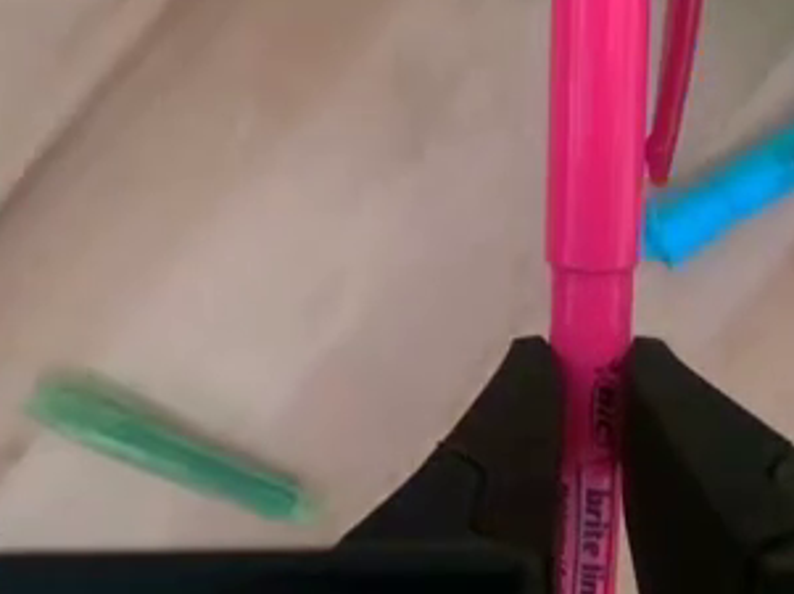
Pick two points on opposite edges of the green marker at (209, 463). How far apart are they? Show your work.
Real span ≈ 8.6 cm
Edge pixels: (36, 387), (309, 508)
Span in pixels = √((309 − 36)² + (508 − 387)²) = 299 px
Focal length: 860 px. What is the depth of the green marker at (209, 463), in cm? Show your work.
Distance from the camera = focal length × real span ÷ span in pixels = 860 × 8.6 ÷ 299 = 24.7 cm
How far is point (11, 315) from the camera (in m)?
0.23
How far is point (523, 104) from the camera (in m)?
0.24
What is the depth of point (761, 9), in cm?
25.2
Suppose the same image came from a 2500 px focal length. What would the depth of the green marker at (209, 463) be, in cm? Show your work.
Distance from the camera = focal length × real span ÷ span in pixels = 2500 × 8.6 ÷ 299 = 71.9 cm
